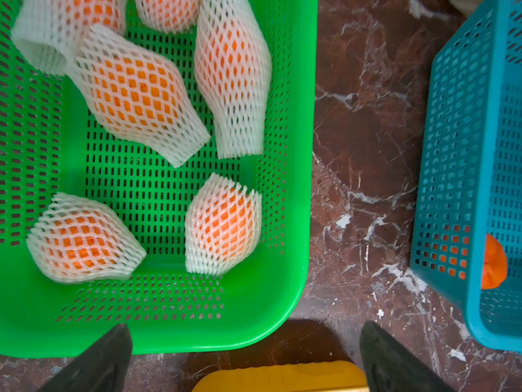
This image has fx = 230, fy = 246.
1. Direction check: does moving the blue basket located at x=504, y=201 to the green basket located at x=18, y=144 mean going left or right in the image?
left
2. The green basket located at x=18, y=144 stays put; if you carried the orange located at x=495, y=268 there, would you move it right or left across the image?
left
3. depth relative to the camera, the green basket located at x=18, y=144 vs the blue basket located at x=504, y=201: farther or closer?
closer
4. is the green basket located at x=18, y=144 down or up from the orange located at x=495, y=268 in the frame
up
